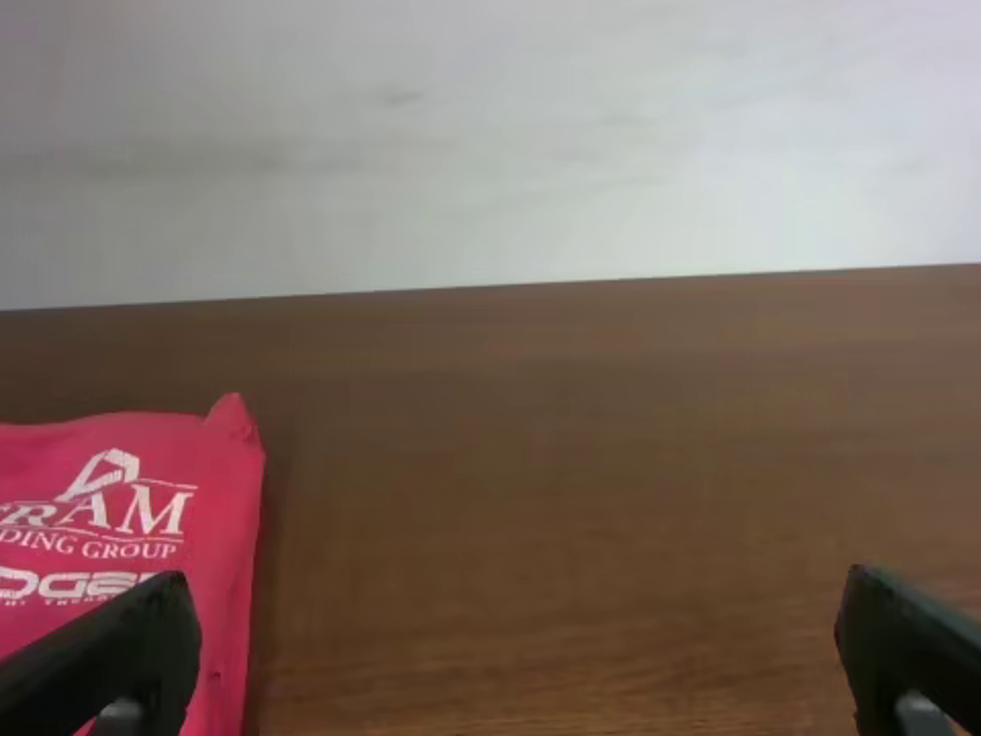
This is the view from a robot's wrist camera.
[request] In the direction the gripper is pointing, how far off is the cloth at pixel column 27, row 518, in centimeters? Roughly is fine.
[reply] 17 centimeters
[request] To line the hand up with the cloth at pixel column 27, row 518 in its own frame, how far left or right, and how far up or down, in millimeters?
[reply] 223 millimeters left, 119 millimeters down
